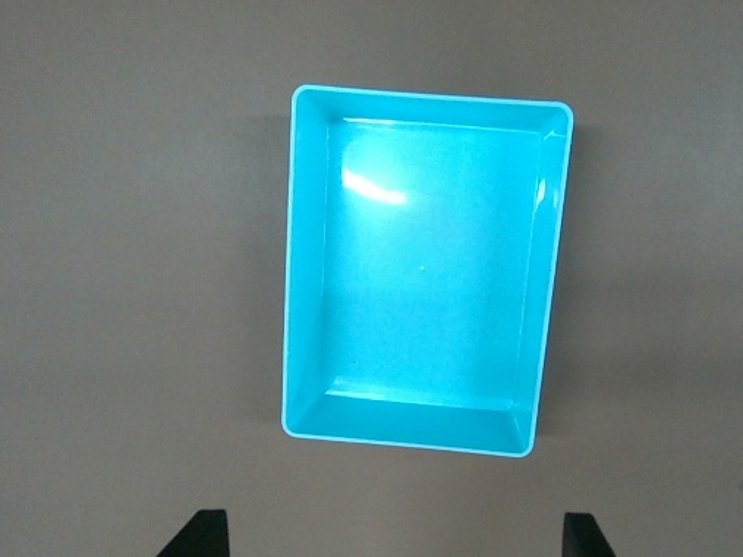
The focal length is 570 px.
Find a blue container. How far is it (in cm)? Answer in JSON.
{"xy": [428, 195], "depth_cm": 59.6}
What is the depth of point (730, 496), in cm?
64.9
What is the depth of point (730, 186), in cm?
58.2
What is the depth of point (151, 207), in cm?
61.0
